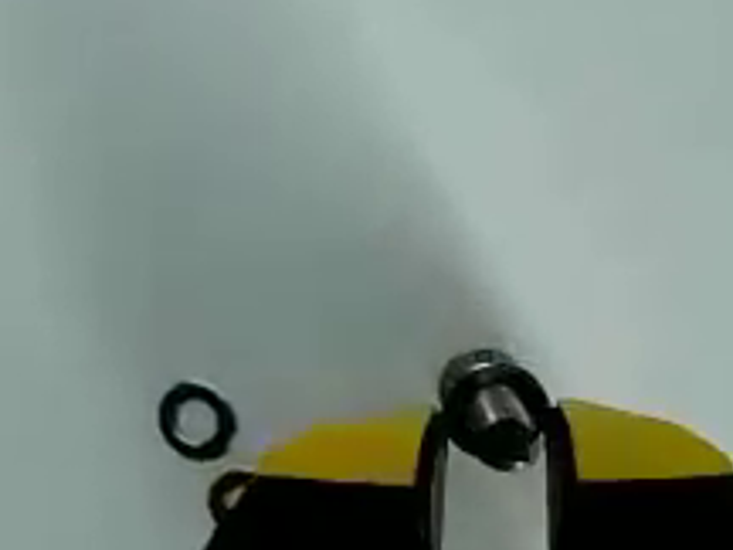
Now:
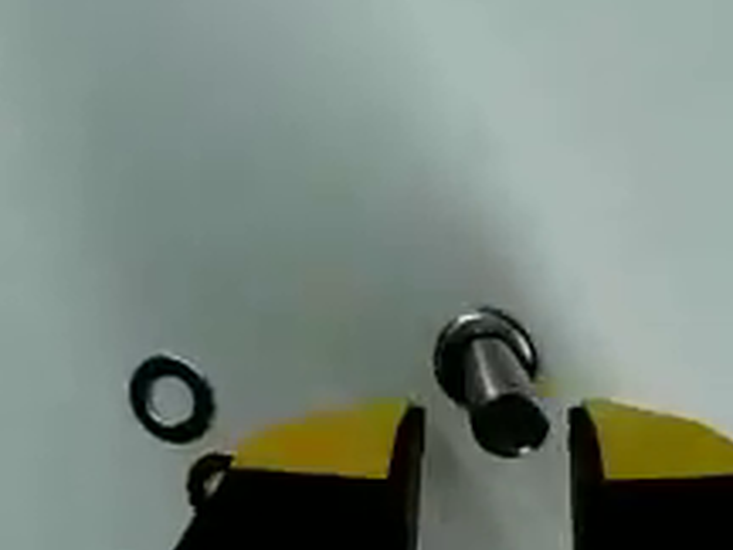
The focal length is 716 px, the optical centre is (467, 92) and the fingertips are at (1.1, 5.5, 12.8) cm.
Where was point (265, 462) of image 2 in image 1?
[293, 469]
